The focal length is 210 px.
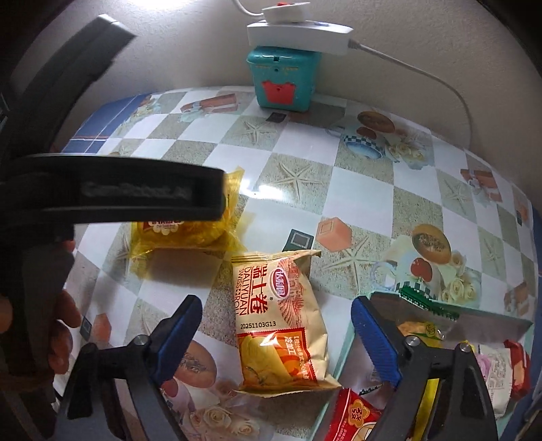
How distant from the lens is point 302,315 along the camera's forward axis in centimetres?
11.4

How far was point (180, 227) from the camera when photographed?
0.458 feet

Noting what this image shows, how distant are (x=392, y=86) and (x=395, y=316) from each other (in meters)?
0.290

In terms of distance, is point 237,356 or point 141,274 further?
point 141,274

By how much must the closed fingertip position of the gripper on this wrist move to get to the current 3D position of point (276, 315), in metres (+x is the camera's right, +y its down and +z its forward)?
(0.000, 0.008, -0.014)

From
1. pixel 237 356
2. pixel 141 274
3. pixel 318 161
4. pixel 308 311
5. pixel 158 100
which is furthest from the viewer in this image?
pixel 158 100

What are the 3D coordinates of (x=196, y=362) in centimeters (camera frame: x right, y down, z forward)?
(-6.2, 9.7, 13.5)

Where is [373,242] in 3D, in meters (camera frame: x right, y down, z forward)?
(0.085, 0.003, 0.165)

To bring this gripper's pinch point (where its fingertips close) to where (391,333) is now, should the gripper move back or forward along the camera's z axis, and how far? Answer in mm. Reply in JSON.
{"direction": "back", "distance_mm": 57}

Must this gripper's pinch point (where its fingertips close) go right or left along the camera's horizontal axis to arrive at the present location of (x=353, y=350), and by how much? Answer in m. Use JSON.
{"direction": "right", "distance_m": 0.057}

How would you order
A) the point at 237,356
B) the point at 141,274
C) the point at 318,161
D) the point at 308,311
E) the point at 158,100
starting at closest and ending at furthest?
the point at 308,311
the point at 237,356
the point at 141,274
the point at 318,161
the point at 158,100

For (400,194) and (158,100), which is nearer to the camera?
(400,194)

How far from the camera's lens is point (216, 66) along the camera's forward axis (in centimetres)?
24.8

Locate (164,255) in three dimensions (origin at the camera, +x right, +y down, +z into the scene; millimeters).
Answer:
(-100, 15, 170)

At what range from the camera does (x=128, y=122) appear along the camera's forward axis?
27.1 centimetres

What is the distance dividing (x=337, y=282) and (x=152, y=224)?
0.151 meters

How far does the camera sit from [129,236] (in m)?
0.180

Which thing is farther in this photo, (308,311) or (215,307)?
(215,307)

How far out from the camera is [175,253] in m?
0.170

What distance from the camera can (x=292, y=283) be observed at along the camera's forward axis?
0.119 meters

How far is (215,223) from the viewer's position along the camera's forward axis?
145 mm

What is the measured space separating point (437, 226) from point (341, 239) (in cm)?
11.3

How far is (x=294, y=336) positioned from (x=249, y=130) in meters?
0.224

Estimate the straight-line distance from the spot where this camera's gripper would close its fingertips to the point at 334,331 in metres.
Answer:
0.055

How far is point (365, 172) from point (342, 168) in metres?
0.025

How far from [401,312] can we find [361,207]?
0.331ft

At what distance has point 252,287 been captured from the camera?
12.6cm
